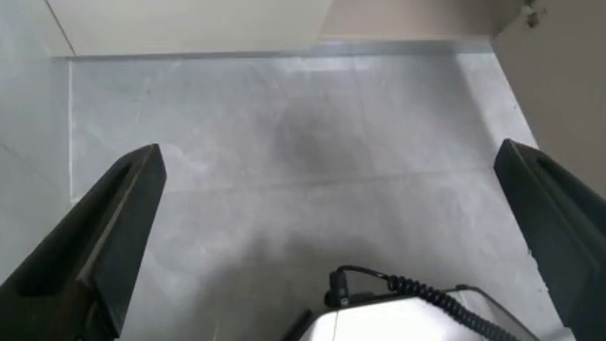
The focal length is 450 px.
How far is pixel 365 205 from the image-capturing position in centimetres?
85.8

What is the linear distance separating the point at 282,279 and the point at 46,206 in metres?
0.393

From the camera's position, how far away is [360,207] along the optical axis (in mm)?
855

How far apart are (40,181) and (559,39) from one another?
83.0cm

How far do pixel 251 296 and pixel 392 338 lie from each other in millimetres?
306

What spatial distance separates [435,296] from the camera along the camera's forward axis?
573mm

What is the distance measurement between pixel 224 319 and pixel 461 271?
0.456m

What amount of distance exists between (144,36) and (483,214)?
70.5 cm

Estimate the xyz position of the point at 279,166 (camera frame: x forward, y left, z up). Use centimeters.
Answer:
(84.8, 4.6, 0.8)

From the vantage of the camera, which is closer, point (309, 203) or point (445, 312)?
point (445, 312)

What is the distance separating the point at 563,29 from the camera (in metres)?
0.724

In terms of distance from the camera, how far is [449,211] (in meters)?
0.887

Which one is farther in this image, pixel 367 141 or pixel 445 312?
pixel 367 141

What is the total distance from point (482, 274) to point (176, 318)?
22.77 inches

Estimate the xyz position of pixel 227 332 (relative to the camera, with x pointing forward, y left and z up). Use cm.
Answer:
(75.7, 13.0, -27.4)

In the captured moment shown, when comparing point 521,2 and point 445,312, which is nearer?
point 445,312

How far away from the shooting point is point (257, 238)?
2.637 feet

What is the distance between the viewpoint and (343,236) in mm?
834

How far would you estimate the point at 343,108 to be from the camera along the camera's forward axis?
0.902 m

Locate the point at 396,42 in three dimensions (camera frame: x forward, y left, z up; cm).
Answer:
(82.6, -17.1, 23.5)

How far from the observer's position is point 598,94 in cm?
69.8
